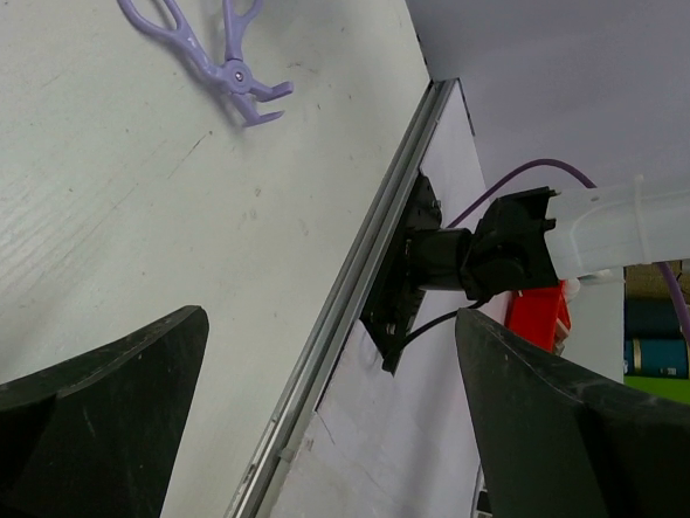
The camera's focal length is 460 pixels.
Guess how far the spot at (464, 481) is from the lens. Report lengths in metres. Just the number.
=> 0.656
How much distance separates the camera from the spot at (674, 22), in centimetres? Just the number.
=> 48.8
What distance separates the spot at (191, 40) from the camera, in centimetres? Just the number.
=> 24.5
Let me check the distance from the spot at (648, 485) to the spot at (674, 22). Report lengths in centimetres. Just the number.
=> 60.2
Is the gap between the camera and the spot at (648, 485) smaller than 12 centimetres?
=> Yes.
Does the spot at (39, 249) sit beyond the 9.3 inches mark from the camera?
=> No.
